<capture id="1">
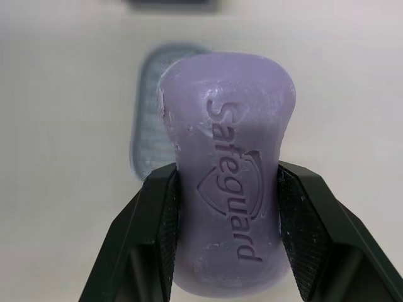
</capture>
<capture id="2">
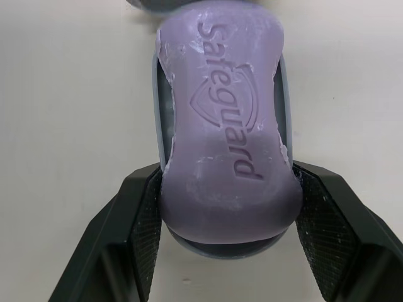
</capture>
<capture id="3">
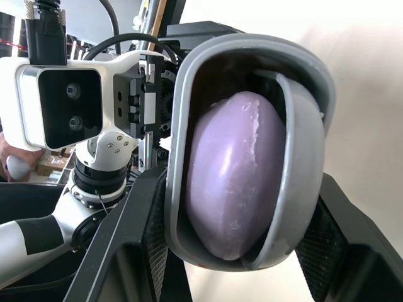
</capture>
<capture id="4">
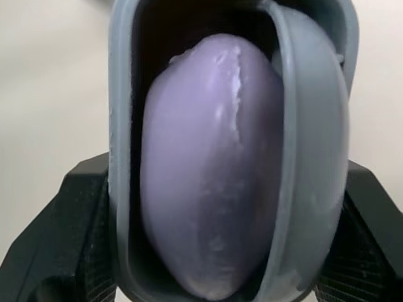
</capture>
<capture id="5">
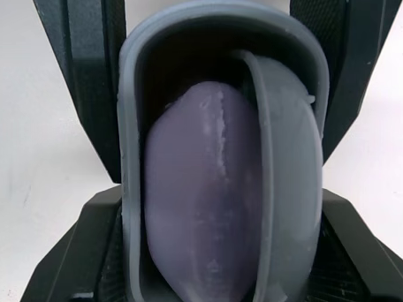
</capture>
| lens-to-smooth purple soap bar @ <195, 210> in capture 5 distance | 2.2 inches |
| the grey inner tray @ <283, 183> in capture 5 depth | 2.2 inches |
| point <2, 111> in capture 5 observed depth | 5.0 inches |
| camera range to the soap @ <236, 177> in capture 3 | 2.1 inches |
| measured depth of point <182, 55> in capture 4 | 2.6 inches |
